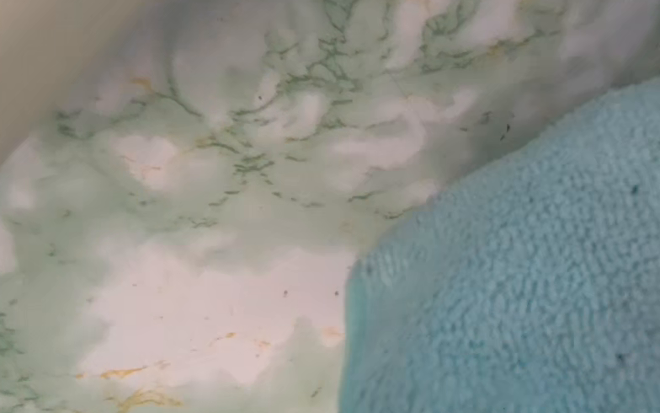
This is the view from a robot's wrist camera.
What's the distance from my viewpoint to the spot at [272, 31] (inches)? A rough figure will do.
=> 8 inches.
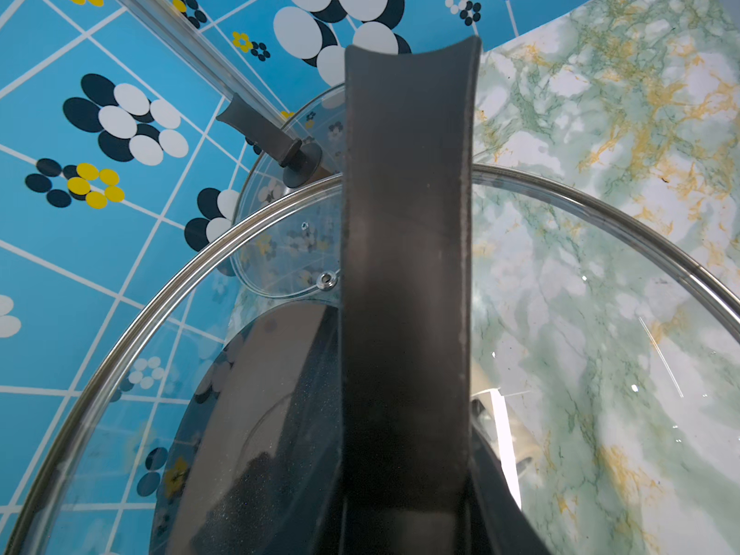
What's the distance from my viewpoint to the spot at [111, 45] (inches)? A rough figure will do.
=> 18 inches.
